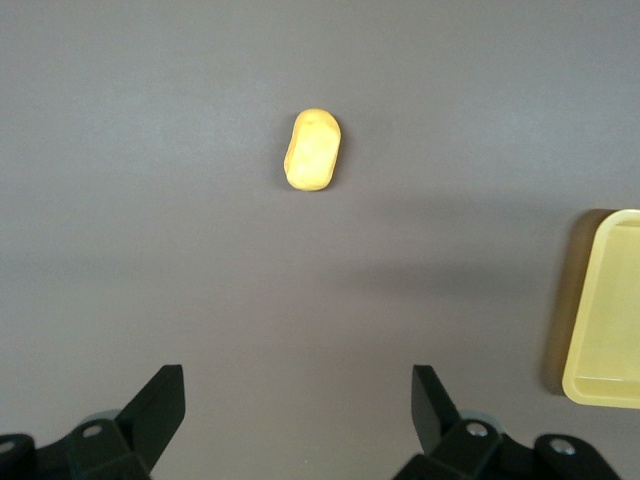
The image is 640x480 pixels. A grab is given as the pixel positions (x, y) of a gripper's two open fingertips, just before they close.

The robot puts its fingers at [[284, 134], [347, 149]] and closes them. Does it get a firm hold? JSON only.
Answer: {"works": true}

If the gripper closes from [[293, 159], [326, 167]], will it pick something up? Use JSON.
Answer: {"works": false, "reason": "too_narrow"}

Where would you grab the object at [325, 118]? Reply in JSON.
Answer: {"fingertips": [[280, 143], [345, 159]]}

